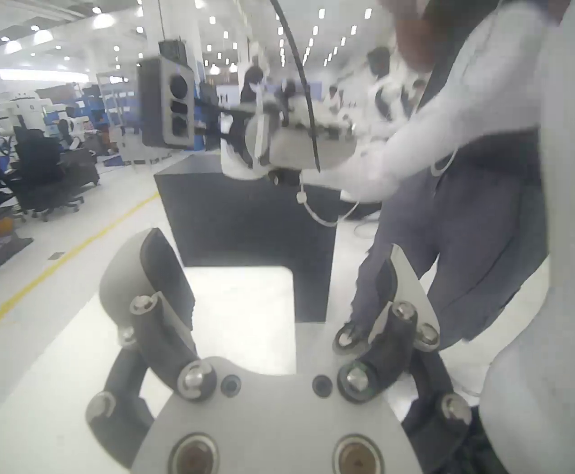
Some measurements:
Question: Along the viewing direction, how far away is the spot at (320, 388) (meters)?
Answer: 0.058 m

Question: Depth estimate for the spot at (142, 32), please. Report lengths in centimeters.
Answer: 478.7 cm

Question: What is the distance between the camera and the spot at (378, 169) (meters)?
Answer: 0.422 m

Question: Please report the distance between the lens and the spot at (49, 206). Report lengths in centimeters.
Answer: 263.1 cm

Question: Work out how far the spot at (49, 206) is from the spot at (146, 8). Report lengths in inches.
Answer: 203.2 in

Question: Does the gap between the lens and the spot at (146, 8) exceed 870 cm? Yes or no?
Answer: no

